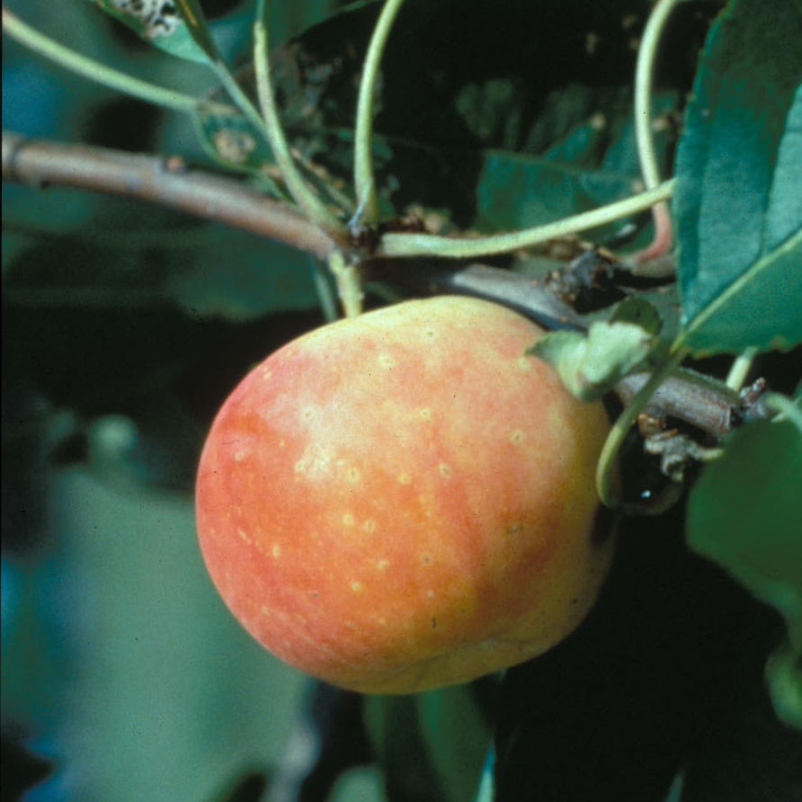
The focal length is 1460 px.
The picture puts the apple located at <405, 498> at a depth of 245mm.
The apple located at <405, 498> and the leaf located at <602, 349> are 46mm apart.
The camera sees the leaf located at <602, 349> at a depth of 218mm.
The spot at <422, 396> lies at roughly 249mm from the camera.
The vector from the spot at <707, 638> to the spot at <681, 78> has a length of 135mm.
